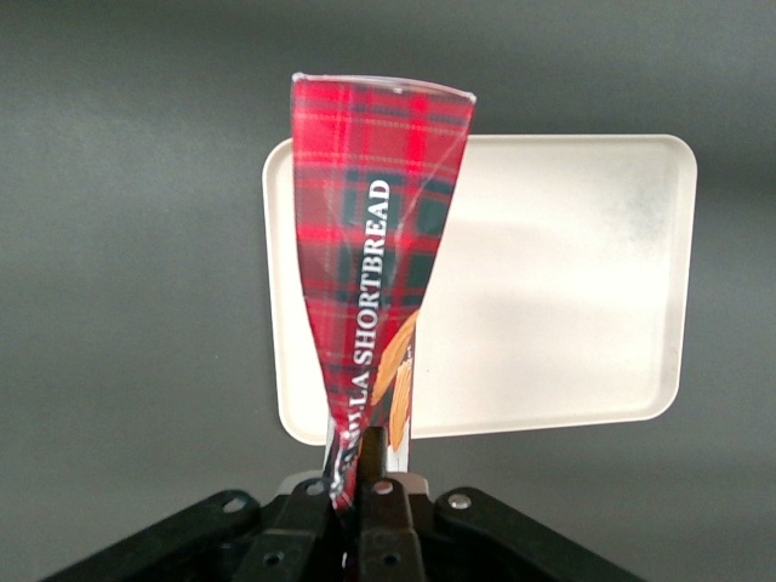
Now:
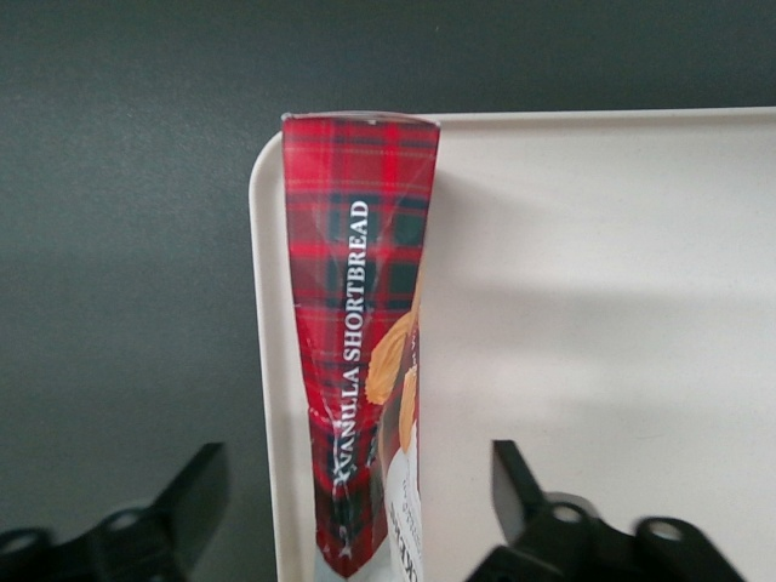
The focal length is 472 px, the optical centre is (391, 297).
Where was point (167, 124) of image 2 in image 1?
[213, 138]
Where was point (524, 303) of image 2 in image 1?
hidden
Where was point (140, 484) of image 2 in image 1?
[194, 351]
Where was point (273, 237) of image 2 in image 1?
[275, 203]
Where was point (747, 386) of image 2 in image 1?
[544, 290]
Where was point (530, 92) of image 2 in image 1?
hidden
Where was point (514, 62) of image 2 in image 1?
hidden
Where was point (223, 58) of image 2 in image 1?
[246, 102]
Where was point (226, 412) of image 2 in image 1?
[246, 307]
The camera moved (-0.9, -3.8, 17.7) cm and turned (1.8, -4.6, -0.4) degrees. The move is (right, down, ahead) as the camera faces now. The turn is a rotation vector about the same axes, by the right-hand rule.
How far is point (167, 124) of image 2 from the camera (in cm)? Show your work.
Match in image 1: (213, 138)
Lens distortion: small
With the camera's turn undone = (213, 138) rotated by (-1.8, 4.6, 0.4) degrees = (258, 157)
Parallax in x = 258 − 167 = 91 px
Pixels from centre = 258 − 391 = -133 px
Depth = (focal length × move right − pixels from centre × move ahead) / parallax = (472 × (-0.9) − (-133) × 17.7) / 91 = (-424.8 − (-2354.1)) / 91 = 1929.3 / 91 = 21.2 cm
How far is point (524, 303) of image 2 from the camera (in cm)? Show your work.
Match in image 1: hidden, so can't triangulate
Depth ≈ 23.0 cm
